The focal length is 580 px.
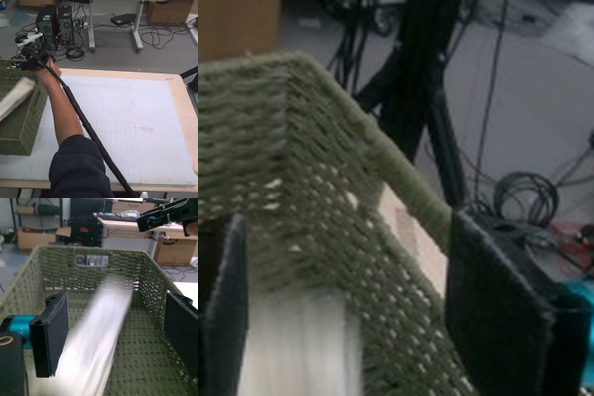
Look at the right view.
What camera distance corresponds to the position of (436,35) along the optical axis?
1200mm

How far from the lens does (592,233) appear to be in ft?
4.674

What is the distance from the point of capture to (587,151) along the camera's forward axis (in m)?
1.758

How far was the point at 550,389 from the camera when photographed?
0.288 ft

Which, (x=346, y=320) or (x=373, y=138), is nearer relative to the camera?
(x=373, y=138)

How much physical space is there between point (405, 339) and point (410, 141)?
3.703ft

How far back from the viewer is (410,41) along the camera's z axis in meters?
1.217

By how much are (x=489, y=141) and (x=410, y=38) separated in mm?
578

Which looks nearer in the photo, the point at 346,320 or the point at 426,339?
the point at 426,339

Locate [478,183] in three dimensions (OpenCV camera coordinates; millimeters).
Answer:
(206, -35, 1555)

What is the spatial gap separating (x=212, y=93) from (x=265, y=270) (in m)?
0.109

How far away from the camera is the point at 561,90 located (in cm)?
199.3

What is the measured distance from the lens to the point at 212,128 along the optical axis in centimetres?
30.6

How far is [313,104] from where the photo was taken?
1.008ft

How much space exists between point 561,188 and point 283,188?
134.8cm

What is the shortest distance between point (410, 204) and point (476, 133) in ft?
4.971

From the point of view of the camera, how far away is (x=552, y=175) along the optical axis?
164.9 centimetres

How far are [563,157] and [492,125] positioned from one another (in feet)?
0.708

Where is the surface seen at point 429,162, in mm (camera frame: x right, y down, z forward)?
(81, -93, 1582)

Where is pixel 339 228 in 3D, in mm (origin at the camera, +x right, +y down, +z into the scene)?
(-32, 17, 317)
